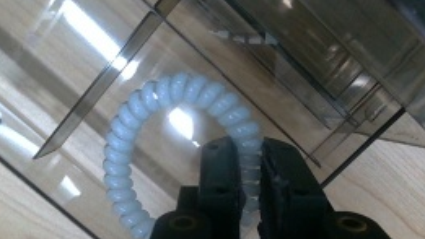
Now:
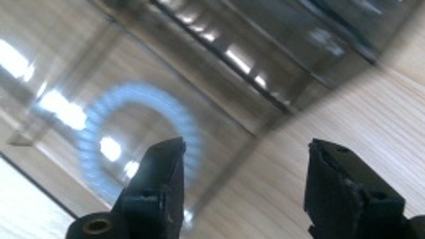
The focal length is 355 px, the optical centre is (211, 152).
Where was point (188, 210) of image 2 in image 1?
hidden
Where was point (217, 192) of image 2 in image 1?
hidden
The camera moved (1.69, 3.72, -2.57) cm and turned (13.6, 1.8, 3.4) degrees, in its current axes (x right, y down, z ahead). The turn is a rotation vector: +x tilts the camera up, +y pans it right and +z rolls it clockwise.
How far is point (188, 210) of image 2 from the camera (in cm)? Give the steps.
In image 1: hidden, so can't triangulate
Estimated depth ≈ 18.5 cm
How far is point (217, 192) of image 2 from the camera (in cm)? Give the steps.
In image 1: hidden, so can't triangulate
Estimated depth ≈ 18.7 cm
